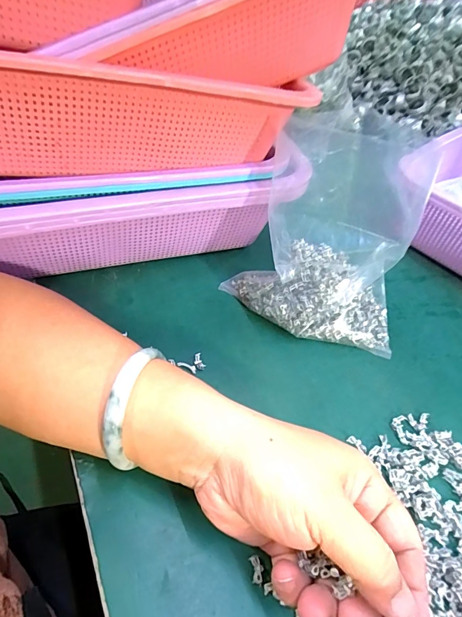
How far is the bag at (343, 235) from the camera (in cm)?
31.8
